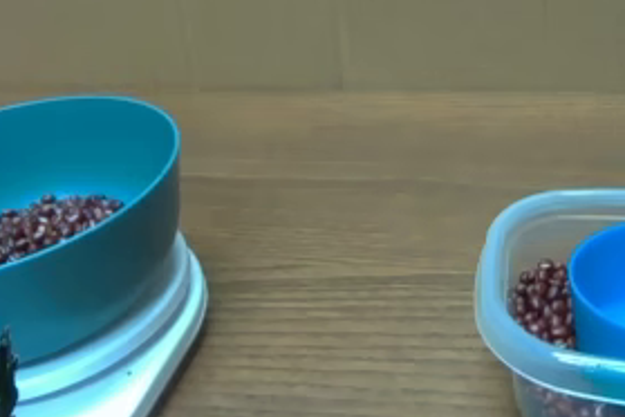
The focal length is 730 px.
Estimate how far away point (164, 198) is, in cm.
33.0
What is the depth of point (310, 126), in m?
0.597
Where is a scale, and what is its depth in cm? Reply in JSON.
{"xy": [92, 388], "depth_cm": 31.7}
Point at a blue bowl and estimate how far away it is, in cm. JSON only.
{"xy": [88, 144], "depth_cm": 41.4}
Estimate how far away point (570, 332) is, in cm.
30.5
